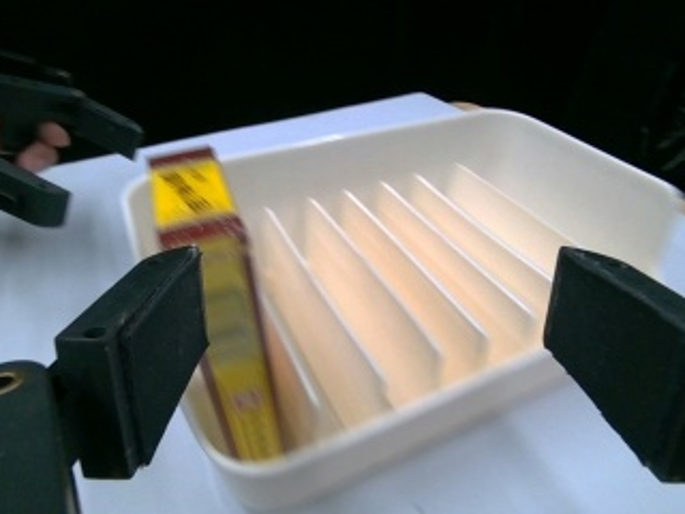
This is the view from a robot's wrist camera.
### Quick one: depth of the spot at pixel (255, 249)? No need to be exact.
About 25 cm.

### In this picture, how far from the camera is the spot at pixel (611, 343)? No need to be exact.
About 8 cm.

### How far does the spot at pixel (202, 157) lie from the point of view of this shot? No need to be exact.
About 16 cm.

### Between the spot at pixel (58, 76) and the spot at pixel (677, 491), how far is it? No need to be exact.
About 39 cm.

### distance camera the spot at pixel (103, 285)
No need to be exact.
About 29 cm.

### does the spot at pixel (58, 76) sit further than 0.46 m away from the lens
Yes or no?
No.

